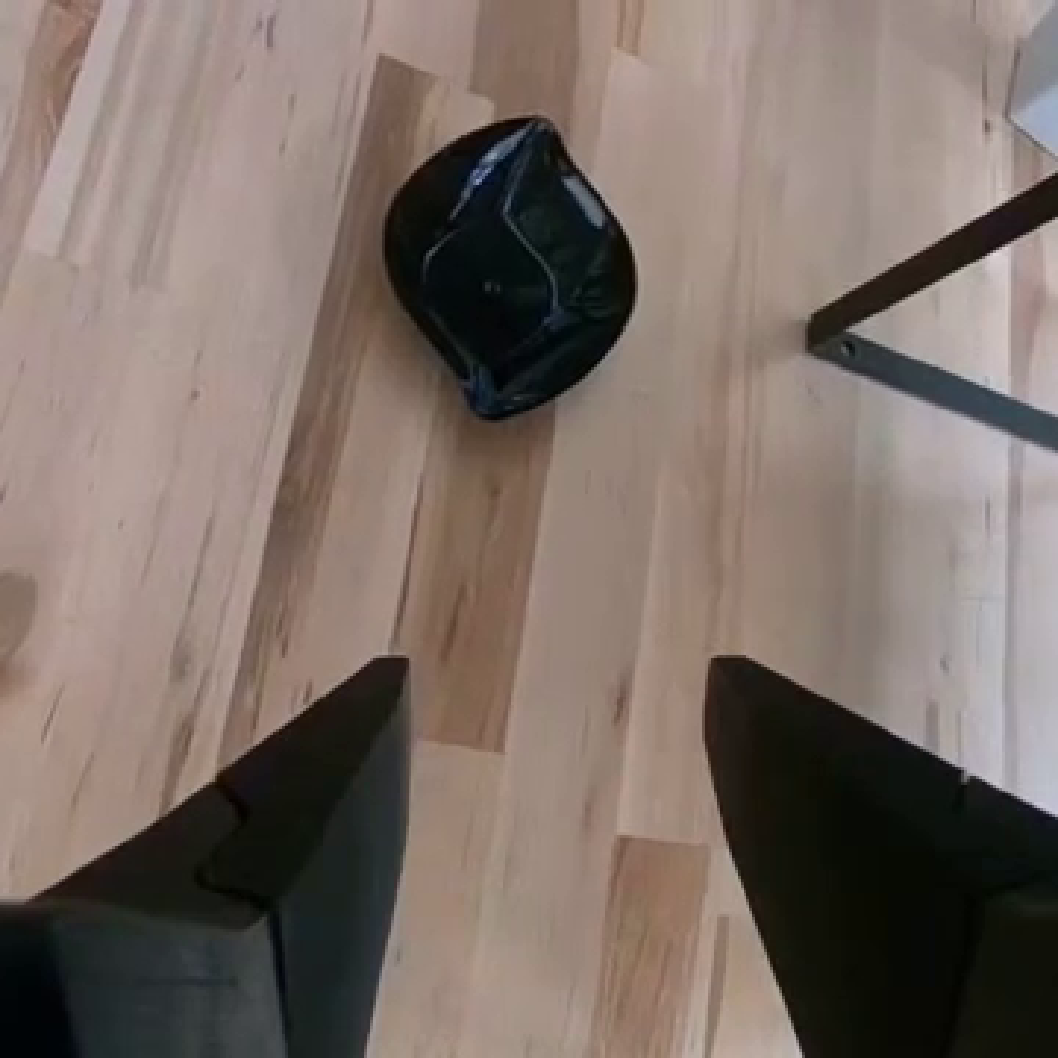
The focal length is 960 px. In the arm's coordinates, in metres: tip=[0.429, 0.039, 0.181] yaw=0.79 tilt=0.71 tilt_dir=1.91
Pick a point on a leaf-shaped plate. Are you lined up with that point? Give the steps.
Leaf-shaped plate: pixel (512, 265)
Going straight down, the gripper lands at: (289, 749)
Gap right in the picture ≈ 0.057 m
Gap up in the picture ≈ 0.153 m
Picture right, in the arm's axes = (cos(yaw), sin(yaw)) = (cos(0.79), sin(0.79)) = (0.704, 0.710)
Picture up, in the arm's axes = (-sin(yaw), cos(yaw)) = (-0.710, 0.704)
Move = gap right * picture right + gap up * picture up = 0.057 * (0.704, 0.710) + 0.153 * (-0.710, 0.704) = (-0.069, 0.148) m
Goal = tip + move = (0.429, 0.039) + (-0.069, 0.148) = (0.360, 0.187) m
Length of the move = sqrt((-0.069)^2 + 0.148^2) = 0.163 m
Lined up (within 0.02 m)? 0.163 >= 0.02, so no
